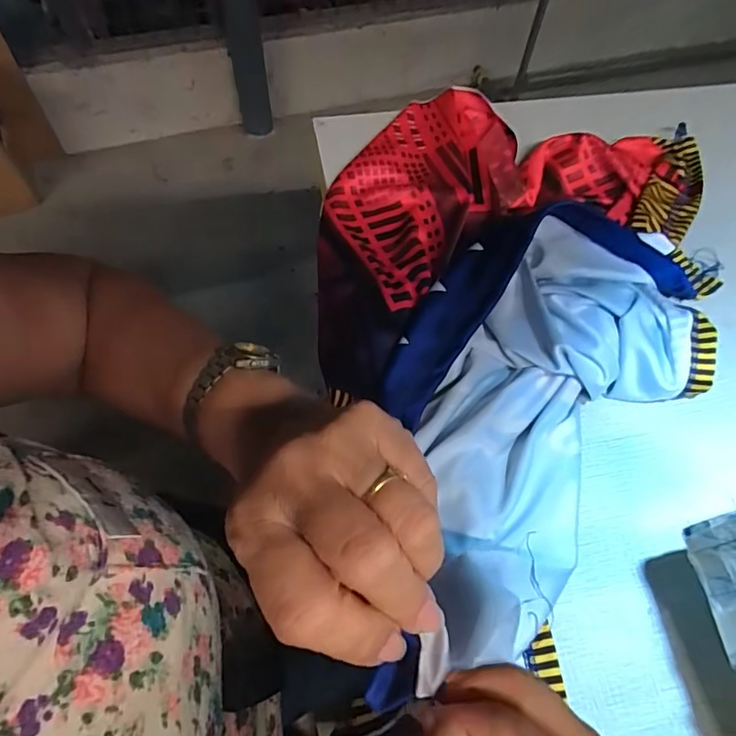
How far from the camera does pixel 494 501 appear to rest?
29.1 cm

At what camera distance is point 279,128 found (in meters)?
1.629

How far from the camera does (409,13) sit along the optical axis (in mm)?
1574

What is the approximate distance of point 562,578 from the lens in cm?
27.2

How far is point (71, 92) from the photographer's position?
1421mm

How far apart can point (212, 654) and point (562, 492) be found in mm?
206

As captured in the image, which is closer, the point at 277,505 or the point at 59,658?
the point at 277,505

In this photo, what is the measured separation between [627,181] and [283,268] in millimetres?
1020

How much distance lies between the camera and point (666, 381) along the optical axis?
1.048ft

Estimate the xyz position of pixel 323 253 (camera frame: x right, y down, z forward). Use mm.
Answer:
(-35, -88, 395)

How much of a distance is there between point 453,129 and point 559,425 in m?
0.284

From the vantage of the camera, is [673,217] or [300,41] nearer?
[673,217]

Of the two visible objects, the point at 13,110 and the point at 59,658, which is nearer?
the point at 59,658

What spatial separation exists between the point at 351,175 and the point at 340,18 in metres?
1.445

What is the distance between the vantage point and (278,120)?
5.362ft

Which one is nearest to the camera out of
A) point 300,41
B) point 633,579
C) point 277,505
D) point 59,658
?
point 277,505

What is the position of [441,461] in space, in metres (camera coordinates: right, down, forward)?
(0.044, 0.055, 0.301)

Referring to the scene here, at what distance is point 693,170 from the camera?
45.2 centimetres

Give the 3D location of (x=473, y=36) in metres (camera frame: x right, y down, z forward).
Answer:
(0.334, -1.047, 1.617)

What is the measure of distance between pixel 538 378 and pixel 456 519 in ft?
0.346

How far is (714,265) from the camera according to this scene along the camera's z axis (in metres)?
0.399

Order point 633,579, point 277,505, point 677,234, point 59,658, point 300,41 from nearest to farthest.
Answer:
point 277,505
point 59,658
point 633,579
point 677,234
point 300,41

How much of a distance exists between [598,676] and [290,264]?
1.188 metres
